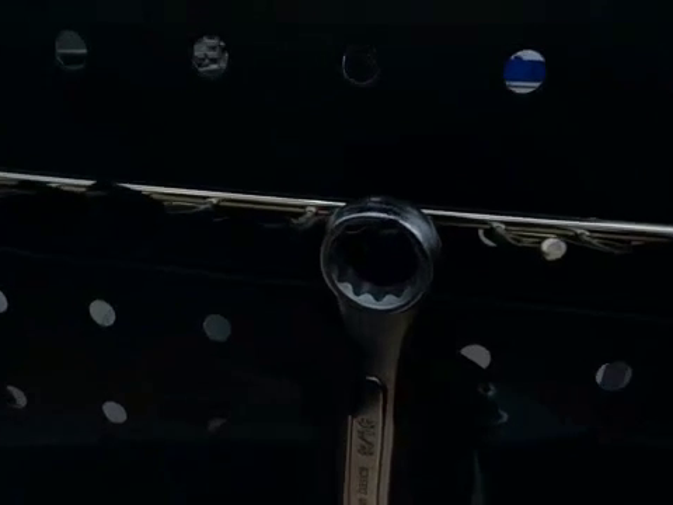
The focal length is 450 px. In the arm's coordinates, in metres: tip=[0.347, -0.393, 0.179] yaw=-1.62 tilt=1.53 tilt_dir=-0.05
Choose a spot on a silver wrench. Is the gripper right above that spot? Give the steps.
Silver wrench: at (373, 303)
Going straight down, the gripper lands at: (367, 331)
Offset right in the image: about 0.000 m
Offset up in the image: about -0.010 m (measured parallel to the ground, though from here the point appears above the landing spot)
Image right, in the arm's axes = (cos(yaw), sin(yaw)) = (cos(-1.62), sin(-1.62)) = (-0.049, -0.999)
Image up, in the arm's axes = (-sin(yaw), cos(yaw)) = (0.999, -0.049)
Move = offset right * image right + offset up * image up = 0.000 * (-0.049, -0.999) + (-0.010) * (0.999, -0.049) = (-0.010, 0.000) m
Target = tip + move = (0.347, -0.393) + (-0.010, 0.000) = (0.337, -0.393) m
Length of the move = sqrt((-0.010)^2 + 0.000^2) = 0.010 m
Lined up (within 0.02 m)? 0.010 < 0.02, so yes
